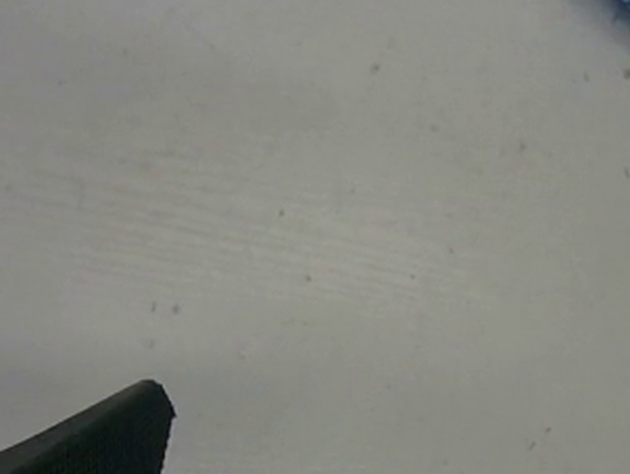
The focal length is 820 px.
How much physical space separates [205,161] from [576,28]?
182 mm

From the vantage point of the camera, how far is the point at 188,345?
0.32 m

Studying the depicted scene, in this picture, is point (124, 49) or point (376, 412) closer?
point (124, 49)

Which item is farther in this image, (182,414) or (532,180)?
(532,180)

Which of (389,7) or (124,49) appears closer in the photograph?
(124,49)

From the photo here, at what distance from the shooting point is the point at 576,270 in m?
0.37

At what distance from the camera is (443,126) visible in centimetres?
35.2

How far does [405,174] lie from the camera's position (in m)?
0.35

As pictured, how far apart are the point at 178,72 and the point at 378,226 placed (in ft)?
0.32

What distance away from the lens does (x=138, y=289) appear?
0.32 meters

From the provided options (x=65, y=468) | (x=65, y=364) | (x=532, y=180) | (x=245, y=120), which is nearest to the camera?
(x=65, y=468)

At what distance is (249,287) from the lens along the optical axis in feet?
1.07

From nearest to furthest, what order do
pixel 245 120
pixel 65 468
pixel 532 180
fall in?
pixel 65 468
pixel 245 120
pixel 532 180

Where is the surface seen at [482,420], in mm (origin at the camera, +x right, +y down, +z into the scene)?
(74, 82, 352)

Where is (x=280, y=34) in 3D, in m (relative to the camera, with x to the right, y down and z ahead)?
(-0.012, -0.079, 0.334)

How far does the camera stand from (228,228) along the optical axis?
325 mm

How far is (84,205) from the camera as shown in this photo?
1.024 ft

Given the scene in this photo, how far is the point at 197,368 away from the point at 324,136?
0.10 meters

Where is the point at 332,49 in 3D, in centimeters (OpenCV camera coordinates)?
(0.8, -7.6, 34.0)

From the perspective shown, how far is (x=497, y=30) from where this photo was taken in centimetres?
36.1

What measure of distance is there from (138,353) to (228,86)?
107 millimetres

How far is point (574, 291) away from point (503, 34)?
0.396 feet

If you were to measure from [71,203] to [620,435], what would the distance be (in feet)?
0.86
